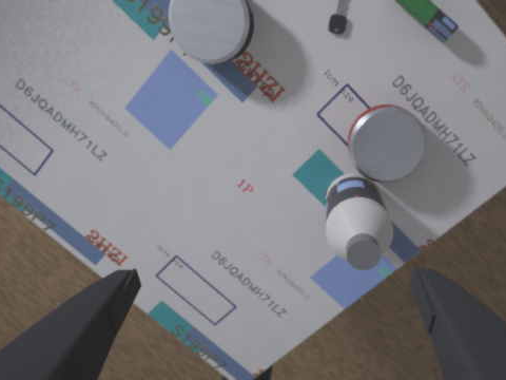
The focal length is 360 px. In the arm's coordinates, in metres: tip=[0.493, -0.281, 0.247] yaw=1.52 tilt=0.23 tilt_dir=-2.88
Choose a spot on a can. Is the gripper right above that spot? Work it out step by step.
Can: pixel (387, 144)
Spot straight below the gripper: (310, 133)
Gap right in the picture ≈ 0.085 m
Gap up in the picture ≈ -0.006 m
Picture right, in the arm's axes = (cos(yaw), sin(yaw)) = (cos(1.52), sin(1.52)) = (0.051, 0.999)
Picture up, in the arm's axes = (-sin(yaw), cos(yaw)) = (-0.999, 0.051)
Move = gap right · picture right + gap up · picture up = 0.085 · (0.051, 0.999) + (-0.006) · (-0.999, 0.051) = (0.010, 0.085) m
Goal = tip + move = (0.493, -0.281) + (0.010, 0.085) = (0.503, -0.196) m
Length of the move = √(0.010² + 0.085²) = 0.086 m
Lined up (within 0.02 m)? 0.086 ≥ 0.02, so no
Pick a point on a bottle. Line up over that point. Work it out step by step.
Bottle: pixel (357, 221)
Spot straight below the gripper: (310, 133)
Gap right in the picture ≈ 0.050 m
Gap up in the picture ≈ -0.062 m
Picture right, in the arm's axes = (cos(yaw), sin(yaw)) = (cos(1.52), sin(1.52)) = (0.051, 0.999)
Picture up, in the arm's axes = (-sin(yaw), cos(yaw)) = (-0.999, 0.051)
Move = gap right · picture right + gap up · picture up = 0.050 · (0.051, 0.999) + (-0.062) · (-0.999, 0.051) = (0.064, 0.047) m
Goal = tip + move = (0.493, -0.281) + (0.064, 0.047) = (0.557, -0.234) m
Length of the move = √(0.064² + 0.047²) = 0.079 m
Lined up before moving (within 0.02 m)? 0.079 ≥ 0.02, so no
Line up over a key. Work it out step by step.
Key: pixel (337, 20)
Spot straight below the gripper: (310, 133)
Gap right in the picture ≈ 0.030 m
Gap up in the picture ≈ 0.122 m
Picture right, in the arm's axes = (cos(yaw), sin(yaw)) = (cos(1.52), sin(1.52)) = (0.051, 0.999)
Picture up, in the arm's axes = (-sin(yaw), cos(yaw)) = (-0.999, 0.051)
Move = gap right · picture right + gap up · picture up = 0.030 · (0.051, 0.999) + 0.122 · (-0.999, 0.051) = (-0.120, 0.036) m
Goal = tip + move = (0.493, -0.281) + (-0.120, 0.036) = (0.373, -0.245) m
Length of the move = √((-0.120)² + 0.036²) = 0.125 m
Lined up before moving (within 0.02 m)? 0.125 ≥ 0.02, so no
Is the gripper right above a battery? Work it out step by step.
Battery: pixel (430, 17)
Spot straight below the gripper: (310, 133)
Gap right in the picture ≈ 0.122 m
Gap up in the picture ≈ 0.120 m
Picture right, in the arm's axes = (cos(yaw), sin(yaw)) = (cos(1.52), sin(1.52)) = (0.051, 0.999)
Picture up, in the arm's axes = (-sin(yaw), cos(yaw)) = (-0.999, 0.051)
Move = gap right · picture right + gap up · picture up = 0.122 · (0.051, 0.999) + 0.120 · (-0.999, 0.051) = (-0.114, 0.128) m
Goal = tip + move = (0.493, -0.281) + (-0.114, 0.128) = (0.379, -0.153) m
Length of the move = √((-0.114)² + 0.128²) = 0.171 m
Lined up (within 0.02 m)? 0.171 ≥ 0.02, so no
